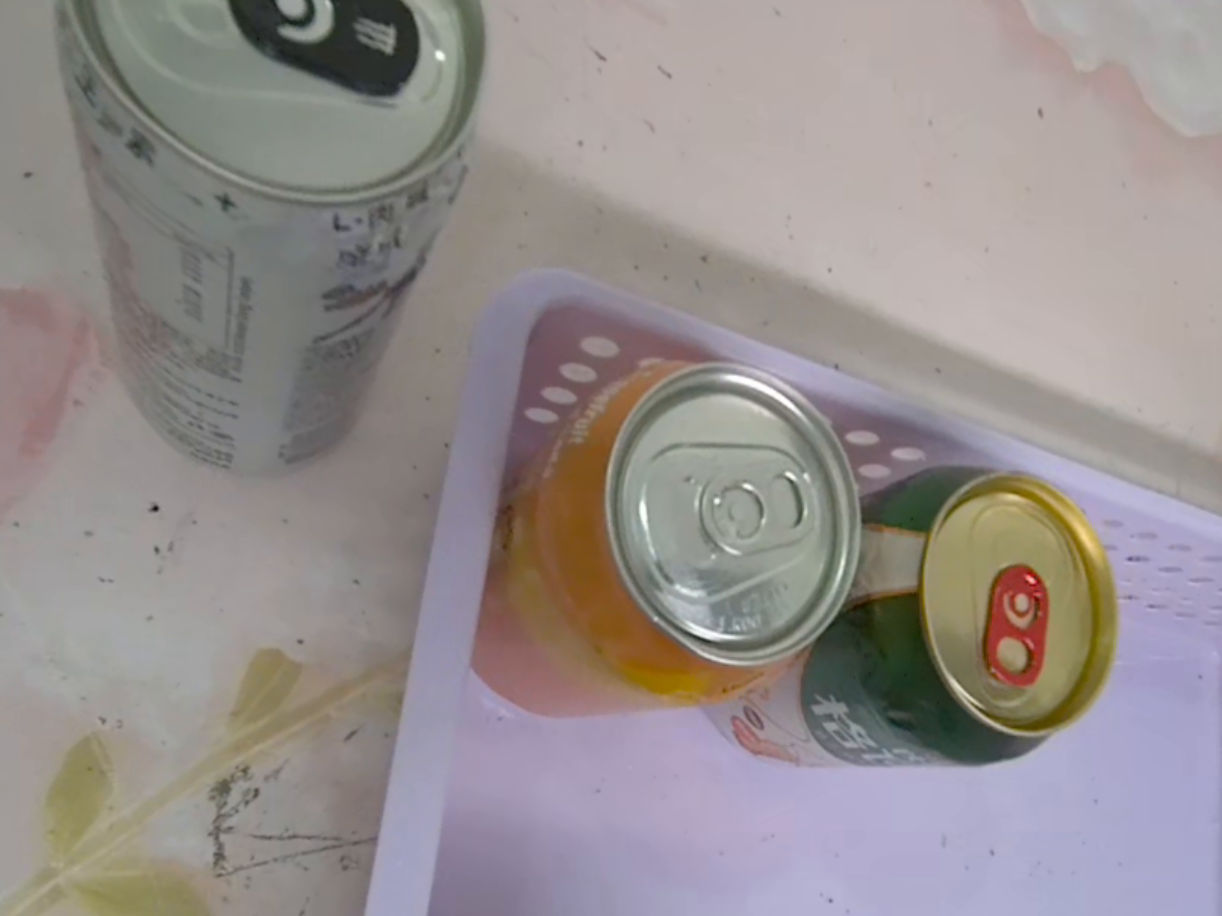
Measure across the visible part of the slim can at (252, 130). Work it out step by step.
True size ≈ 5.5 cm
Edge pixels: (81, 161), (477, 91)
Size in pixels = √((477 − 81)² + (161 − 91)²) = 402 px
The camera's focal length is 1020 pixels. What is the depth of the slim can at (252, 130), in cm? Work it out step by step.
Distance from the camera = focal length × true size / size in pixels = 1020 × 5.5 / 402 = 14.0 cm
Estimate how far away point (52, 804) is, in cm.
23.6
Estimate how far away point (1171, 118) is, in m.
0.456
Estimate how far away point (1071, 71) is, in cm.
43.0
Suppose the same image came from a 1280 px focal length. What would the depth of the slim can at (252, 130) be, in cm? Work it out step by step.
Distance from the camera = focal length × true size / size in pixels = 1280 × 5.5 / 402 = 17.5 cm
